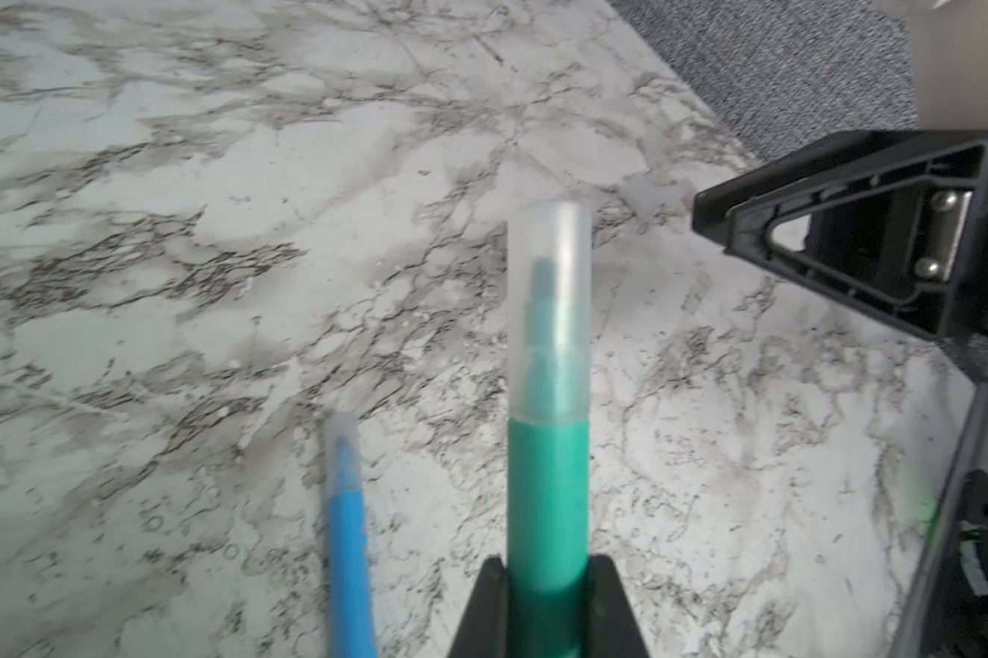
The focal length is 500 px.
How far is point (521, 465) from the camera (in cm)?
8.3
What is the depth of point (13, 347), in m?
0.210
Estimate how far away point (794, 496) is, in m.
0.345
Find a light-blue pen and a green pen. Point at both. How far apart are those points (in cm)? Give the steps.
Light-blue pen: at (354, 632), depth ≈ 19.3 cm
Green pen: at (547, 260), depth ≈ 8.2 cm
Gap in the image plane ≈ 14.7 cm
Depth gap = 19.3 − 8.2 = 11.1 cm
Distance = √(gap in the image plane² + depth gap²) = √(14.7² + 11.1²) = 18.4 cm
